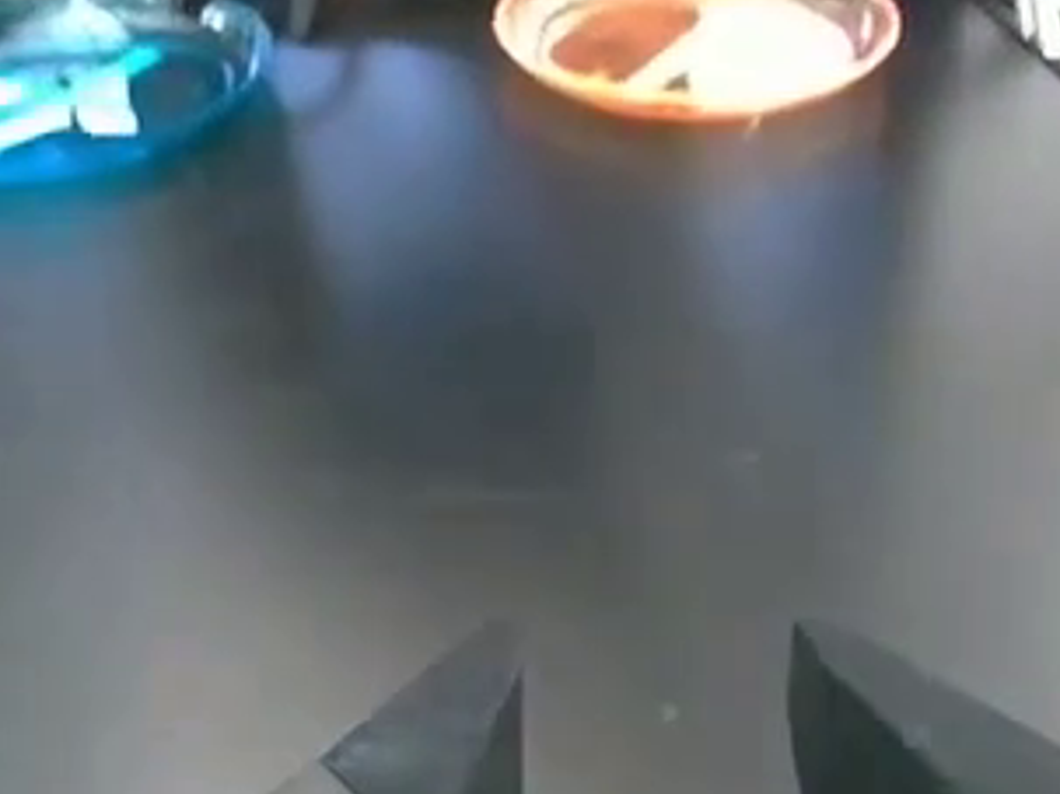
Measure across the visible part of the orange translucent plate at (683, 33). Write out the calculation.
Real span ≈ 15.6 cm
Edge pixels: (495, 31), (900, 31)
Span in the image = 900 - 495 = 405 px
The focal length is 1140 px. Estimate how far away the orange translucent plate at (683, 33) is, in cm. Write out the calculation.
Depth = focal length · real span / span in the image = 1140 · 15.6 / 405 = 43.9 cm
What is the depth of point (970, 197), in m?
0.371
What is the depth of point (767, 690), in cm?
22.7
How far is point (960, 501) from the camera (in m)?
0.266
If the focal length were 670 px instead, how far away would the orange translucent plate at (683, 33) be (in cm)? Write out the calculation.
Depth = focal length · real span / span in the image = 670 · 15.6 / 405 = 25.8 cm
